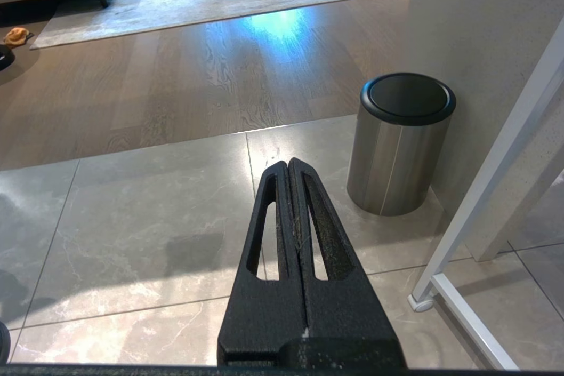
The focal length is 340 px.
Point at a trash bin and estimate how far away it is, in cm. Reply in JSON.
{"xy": [407, 105], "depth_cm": 73.3}
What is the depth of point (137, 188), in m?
1.02
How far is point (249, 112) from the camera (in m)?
1.22
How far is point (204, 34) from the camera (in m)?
1.68
